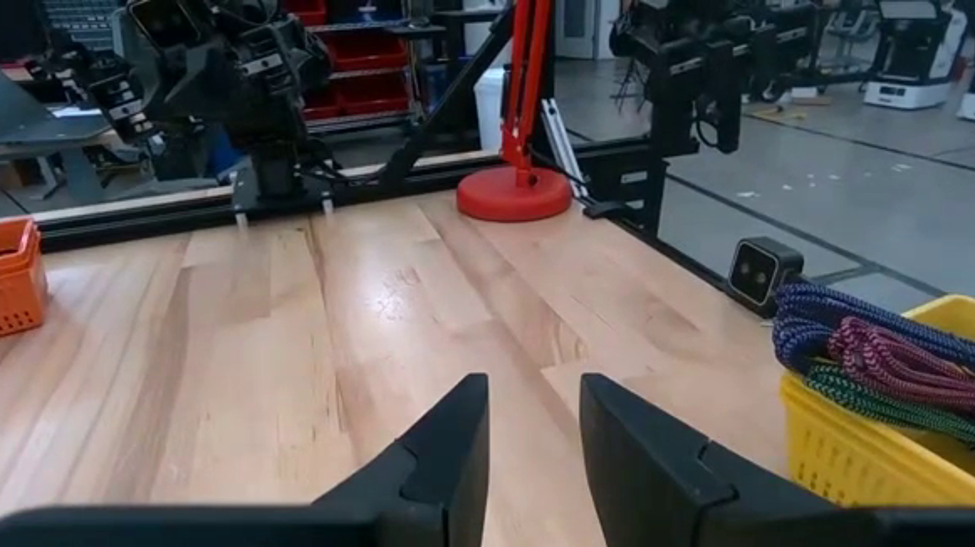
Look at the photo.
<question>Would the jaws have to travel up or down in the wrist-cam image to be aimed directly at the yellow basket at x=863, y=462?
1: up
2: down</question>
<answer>2</answer>
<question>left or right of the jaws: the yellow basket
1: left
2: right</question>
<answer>2</answer>
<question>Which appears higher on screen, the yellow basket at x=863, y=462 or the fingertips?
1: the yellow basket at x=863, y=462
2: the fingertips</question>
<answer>2</answer>
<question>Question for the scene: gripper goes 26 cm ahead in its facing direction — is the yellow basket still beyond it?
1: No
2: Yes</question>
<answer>1</answer>
